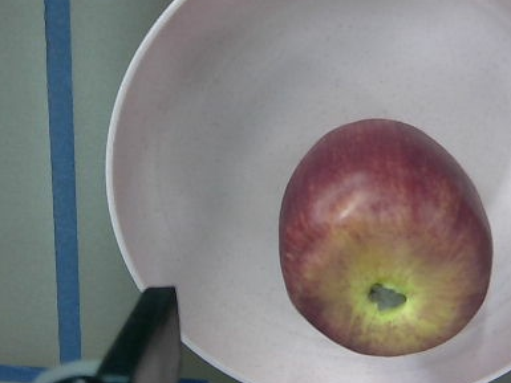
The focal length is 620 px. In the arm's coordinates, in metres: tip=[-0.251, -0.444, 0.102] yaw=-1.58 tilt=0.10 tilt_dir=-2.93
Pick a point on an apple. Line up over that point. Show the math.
Apple: pixel (385, 253)
Where the gripper would land: (357, 256)
Offset right in the picture ≈ 0.008 m
Offset up in the picture ≈ 0.001 m
Picture right, in the arm's axes = (cos(yaw), sin(yaw)) = (cos(-1.58), sin(-1.58)) = (-0.009, -1.000)
Picture up, in the arm's axes = (-sin(yaw), cos(yaw)) = (1.000, -0.009)
Move = offset right × picture right + offset up × picture up = 0.008 × (-0.009, -1.000) + 0.001 × (1.000, -0.009) = (0.001, -0.008) m
Target = tip + move = (-0.251, -0.444) + (0.001, -0.008) = (-0.250, -0.452) m
Length of the move = √(0.001² + (-0.008)²) = 0.008 m
Lined up to begin with (within 0.02 m)? 0.008 < 0.02, so yes
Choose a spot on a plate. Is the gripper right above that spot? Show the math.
Plate: pixel (347, 36)
Where the gripper would land: (357, 256)
Offset right in the picture ≈ -0.001 m
Offset up in the picture ≈ 0.056 m
Picture right, in the arm's axes = (cos(yaw), sin(yaw)) = (cos(-1.58), sin(-1.58)) = (-0.009, -1.000)
Picture up, in the arm's axes = (-sin(yaw), cos(yaw)) = (1.000, -0.009)
Move = offset right × picture right + offset up × picture up = -0.001 × (-0.009, -1.000) + 0.056 × (1.000, -0.009) = (0.056, 0.000) m
Target = tip + move = (-0.251, -0.444) + (0.056, 0.000) = (-0.195, -0.444) m
Length of the move = √(0.056² + 0.000²) = 0.056 m
Lined up (within 0.02 m)? 0.056 ≥ 0.02, so no
